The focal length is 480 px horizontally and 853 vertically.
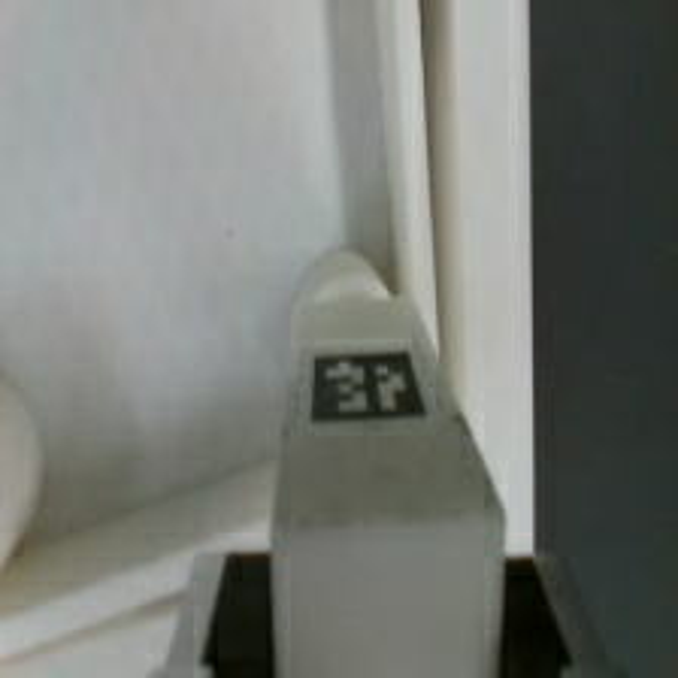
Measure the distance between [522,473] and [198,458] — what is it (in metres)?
0.106

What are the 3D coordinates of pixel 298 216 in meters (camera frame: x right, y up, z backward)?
(-0.015, 0.022, -0.156)

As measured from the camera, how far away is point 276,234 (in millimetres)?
156

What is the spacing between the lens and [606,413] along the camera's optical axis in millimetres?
183

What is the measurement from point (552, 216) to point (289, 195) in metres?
0.093

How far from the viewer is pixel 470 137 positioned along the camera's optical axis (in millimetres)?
132

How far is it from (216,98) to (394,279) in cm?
6.6

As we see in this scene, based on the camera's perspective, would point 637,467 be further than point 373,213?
Yes

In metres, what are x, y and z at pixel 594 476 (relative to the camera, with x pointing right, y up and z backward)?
(0.097, -0.031, -0.186)

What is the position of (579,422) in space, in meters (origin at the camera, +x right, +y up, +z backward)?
(0.089, -0.019, -0.182)

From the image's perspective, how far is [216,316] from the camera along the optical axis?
15.7 centimetres

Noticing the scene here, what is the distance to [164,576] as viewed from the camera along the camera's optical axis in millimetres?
141

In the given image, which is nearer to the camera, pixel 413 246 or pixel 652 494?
pixel 413 246

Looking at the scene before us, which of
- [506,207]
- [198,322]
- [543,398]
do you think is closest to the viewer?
[506,207]

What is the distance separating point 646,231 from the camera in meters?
0.175

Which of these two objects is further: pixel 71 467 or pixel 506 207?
pixel 71 467

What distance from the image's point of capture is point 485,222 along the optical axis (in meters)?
0.136

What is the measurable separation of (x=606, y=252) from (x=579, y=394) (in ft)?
0.102

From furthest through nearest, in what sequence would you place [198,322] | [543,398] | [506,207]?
[543,398], [198,322], [506,207]

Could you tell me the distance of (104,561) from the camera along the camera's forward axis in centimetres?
14.5

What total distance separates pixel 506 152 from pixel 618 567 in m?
0.121

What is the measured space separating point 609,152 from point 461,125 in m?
0.072

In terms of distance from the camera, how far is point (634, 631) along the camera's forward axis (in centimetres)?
19.9
